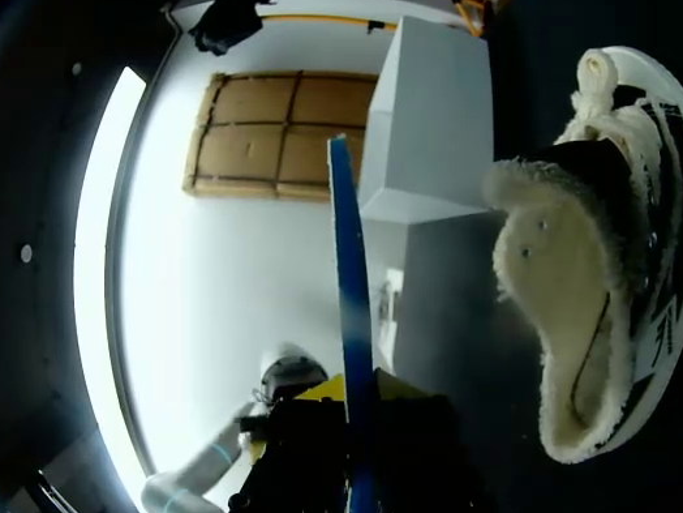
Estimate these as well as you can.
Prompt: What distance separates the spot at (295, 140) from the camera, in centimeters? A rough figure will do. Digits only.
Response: 141

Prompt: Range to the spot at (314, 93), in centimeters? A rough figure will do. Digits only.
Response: 140

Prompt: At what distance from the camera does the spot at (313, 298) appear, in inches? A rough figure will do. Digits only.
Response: 60

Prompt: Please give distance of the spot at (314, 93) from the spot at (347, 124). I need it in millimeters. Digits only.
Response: 295

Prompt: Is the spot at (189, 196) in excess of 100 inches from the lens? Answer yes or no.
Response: no

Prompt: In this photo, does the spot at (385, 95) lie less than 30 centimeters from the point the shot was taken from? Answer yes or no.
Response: no

